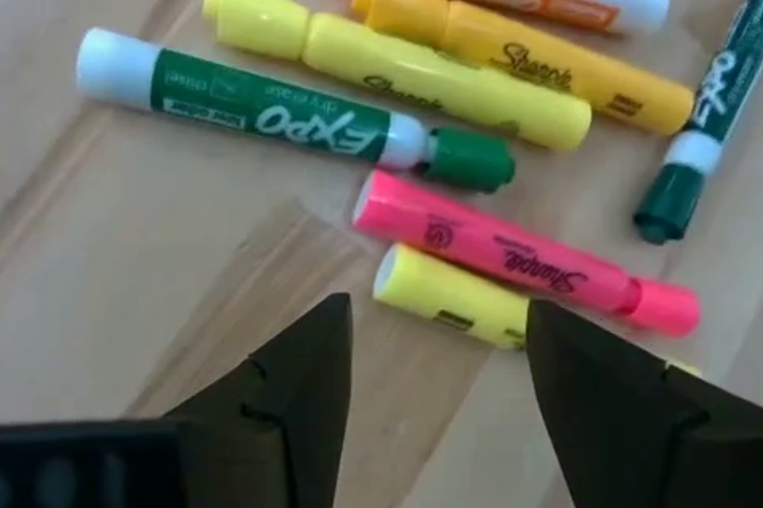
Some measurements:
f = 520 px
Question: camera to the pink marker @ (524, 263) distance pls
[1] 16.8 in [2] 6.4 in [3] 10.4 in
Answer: 2

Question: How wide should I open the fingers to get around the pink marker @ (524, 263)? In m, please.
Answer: 0.017 m

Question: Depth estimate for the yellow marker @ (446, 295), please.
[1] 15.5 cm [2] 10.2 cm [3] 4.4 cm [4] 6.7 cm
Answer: 1

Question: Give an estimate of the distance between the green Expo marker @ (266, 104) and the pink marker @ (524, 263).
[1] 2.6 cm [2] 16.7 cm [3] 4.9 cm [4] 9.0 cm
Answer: 4

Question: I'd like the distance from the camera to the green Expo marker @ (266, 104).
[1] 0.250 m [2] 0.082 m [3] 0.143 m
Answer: 3

